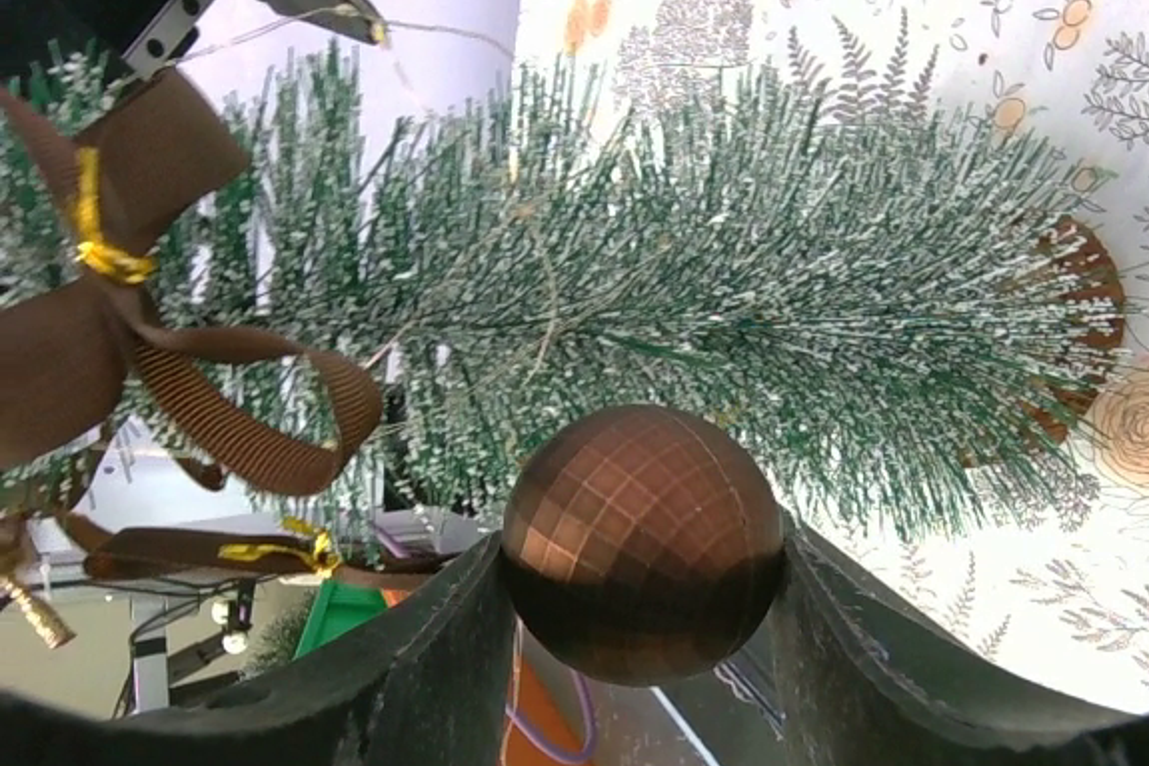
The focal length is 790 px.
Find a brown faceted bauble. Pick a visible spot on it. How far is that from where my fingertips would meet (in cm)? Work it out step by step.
Where the fingertips would meet: pixel (637, 551), depth ~ 14.9 cm
Brown faceted bauble: pixel (640, 541), depth ~ 12.0 cm
Forward = object depth - fingertip depth = 12.0 - 14.9 = -2.9 cm
Right of the fingertips ~ 0.1 cm
Down from the fingertips ~ -0.5 cm
Distance = sqrt(forward**2 + right**2 + down**2) = sqrt((-2.9)**2 + 0.1**2 + (-0.5)**2) = 2.9 cm
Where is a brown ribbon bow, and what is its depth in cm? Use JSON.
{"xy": [120, 343], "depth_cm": 11.1}
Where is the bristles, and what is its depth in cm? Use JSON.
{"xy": [700, 301], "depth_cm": 19.3}
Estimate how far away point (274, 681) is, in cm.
7.9
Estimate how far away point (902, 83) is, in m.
0.333
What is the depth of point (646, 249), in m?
0.186
